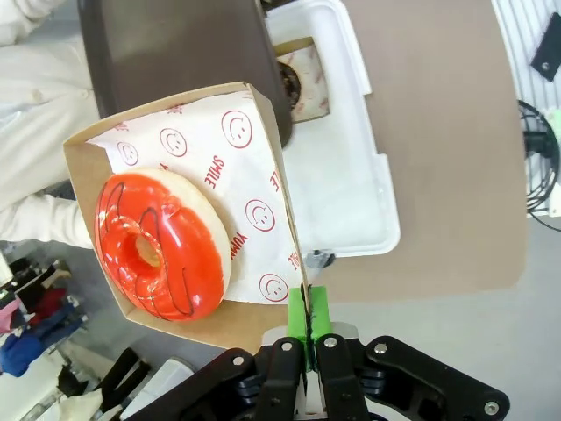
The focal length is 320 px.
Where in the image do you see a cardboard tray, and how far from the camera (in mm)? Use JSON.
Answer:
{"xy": [254, 219], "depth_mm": 169}

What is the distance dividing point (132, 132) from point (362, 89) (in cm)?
38.5

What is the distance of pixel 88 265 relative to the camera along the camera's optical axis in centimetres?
277.1

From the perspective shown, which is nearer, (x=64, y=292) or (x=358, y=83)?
(x=358, y=83)

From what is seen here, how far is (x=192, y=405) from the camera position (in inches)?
3.09

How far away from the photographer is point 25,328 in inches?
101.14

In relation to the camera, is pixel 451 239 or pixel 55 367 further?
pixel 55 367

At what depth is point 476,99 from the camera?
41.3cm

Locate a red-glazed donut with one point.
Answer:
(159, 246)

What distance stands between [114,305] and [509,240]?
10.868 feet

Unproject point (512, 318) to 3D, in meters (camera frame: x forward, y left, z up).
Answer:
(1.182, -1.118, -0.499)

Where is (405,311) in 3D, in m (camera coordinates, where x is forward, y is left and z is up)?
(1.382, -0.595, -0.458)

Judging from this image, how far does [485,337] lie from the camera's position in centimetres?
127.6

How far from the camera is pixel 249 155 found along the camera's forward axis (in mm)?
153

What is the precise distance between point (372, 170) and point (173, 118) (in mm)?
425

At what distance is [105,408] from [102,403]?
5.8 cm

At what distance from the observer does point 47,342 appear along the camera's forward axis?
280.7 cm

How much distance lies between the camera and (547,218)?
529 mm

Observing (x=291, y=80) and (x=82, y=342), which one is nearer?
(x=291, y=80)
